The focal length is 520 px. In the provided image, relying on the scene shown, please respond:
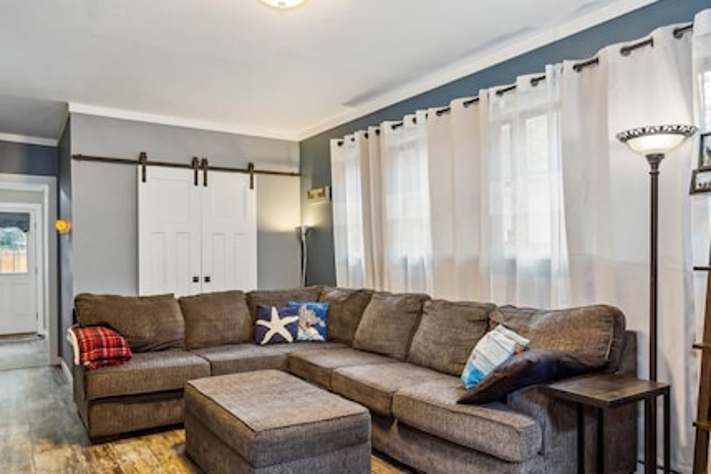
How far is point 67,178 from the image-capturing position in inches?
185

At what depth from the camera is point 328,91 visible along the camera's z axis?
4287 millimetres

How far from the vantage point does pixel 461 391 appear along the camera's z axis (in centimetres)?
266

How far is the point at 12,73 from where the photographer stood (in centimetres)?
358

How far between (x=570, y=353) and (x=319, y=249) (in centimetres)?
317

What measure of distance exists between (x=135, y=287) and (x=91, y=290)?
0.37m

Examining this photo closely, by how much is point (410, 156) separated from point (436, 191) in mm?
456

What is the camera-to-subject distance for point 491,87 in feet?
11.6

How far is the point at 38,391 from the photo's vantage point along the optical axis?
4.40m

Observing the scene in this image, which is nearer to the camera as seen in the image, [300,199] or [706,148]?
[706,148]

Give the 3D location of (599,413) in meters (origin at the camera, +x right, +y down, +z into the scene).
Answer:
(1.13, 0.82, 2.49)

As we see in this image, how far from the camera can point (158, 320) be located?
3822 millimetres

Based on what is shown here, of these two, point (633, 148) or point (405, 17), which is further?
point (405, 17)

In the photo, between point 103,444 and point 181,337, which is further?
point 181,337

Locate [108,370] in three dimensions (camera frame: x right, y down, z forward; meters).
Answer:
(-1.60, 0.86, 3.23)

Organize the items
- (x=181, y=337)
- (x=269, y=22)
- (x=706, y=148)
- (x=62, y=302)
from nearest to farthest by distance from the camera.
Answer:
(x=706, y=148), (x=269, y=22), (x=181, y=337), (x=62, y=302)

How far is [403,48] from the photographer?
135 inches

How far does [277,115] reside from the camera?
493 centimetres

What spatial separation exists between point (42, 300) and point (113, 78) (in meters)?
4.19

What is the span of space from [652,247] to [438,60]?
1.89 m

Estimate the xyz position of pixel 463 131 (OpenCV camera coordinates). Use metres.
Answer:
(0.72, -0.71, 3.63)

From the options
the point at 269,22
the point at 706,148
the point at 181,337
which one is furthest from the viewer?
the point at 181,337

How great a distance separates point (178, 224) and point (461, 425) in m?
3.41
